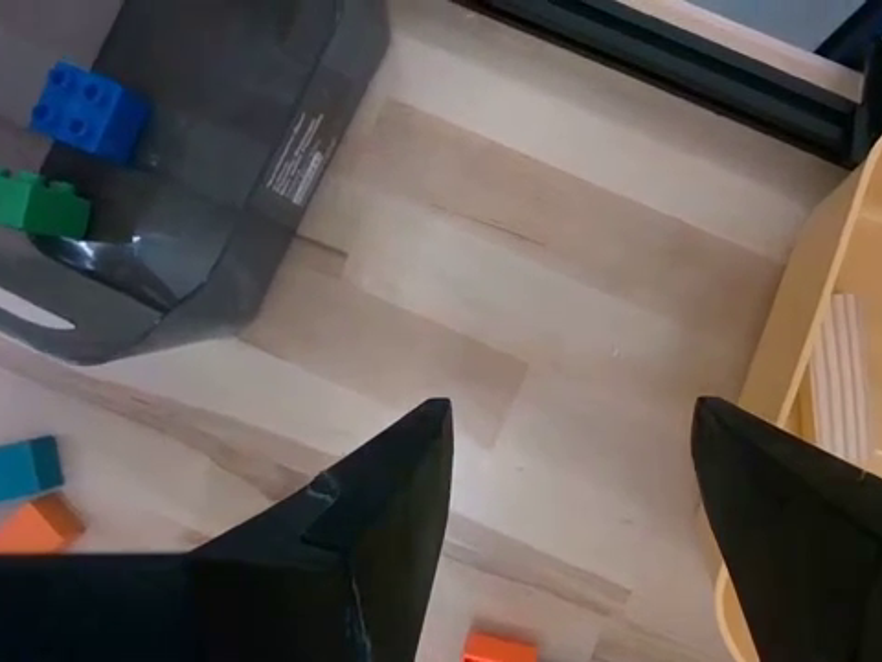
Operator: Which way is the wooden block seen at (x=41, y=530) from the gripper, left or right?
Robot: left
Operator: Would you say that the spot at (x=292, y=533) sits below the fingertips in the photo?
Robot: yes
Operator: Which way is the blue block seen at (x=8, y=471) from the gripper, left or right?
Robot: left
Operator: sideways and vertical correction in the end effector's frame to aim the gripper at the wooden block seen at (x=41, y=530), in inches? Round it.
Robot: 9 inches to the left, 5 inches down
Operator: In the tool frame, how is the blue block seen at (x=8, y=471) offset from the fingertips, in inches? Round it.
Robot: 10 inches to the left, 4 inches down, 5 inches forward
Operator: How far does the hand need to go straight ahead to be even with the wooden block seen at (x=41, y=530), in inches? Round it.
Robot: 5 inches
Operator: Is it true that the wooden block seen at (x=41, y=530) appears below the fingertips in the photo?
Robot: yes
